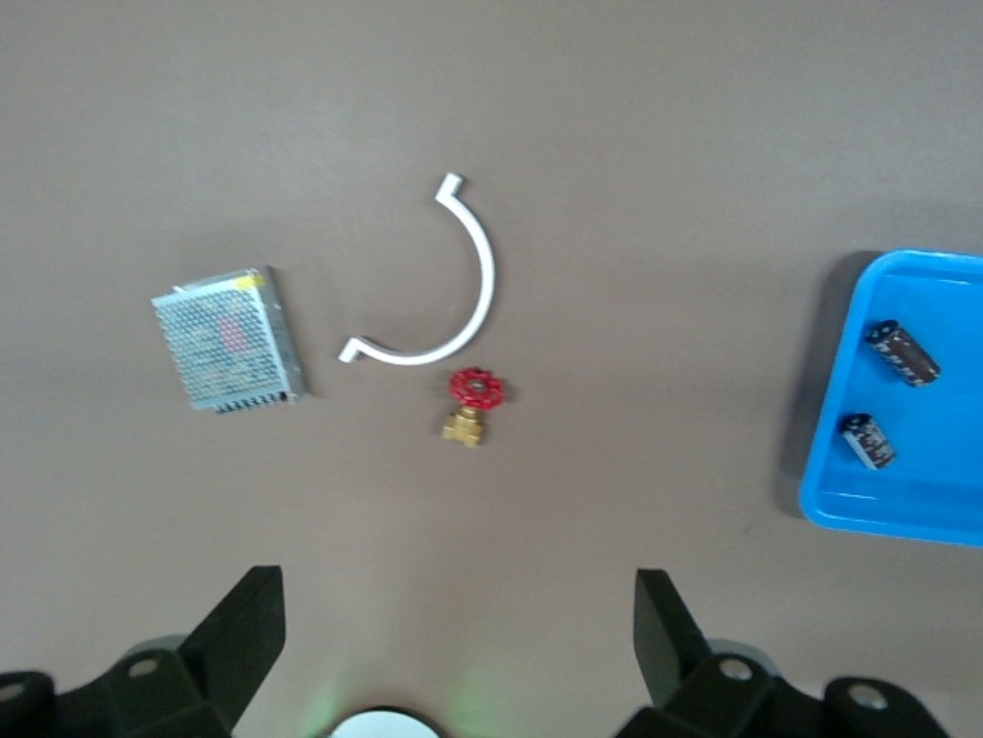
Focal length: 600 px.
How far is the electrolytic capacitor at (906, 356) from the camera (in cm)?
51.0
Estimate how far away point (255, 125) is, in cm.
52.6
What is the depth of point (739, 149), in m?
0.51
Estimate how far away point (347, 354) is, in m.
0.56
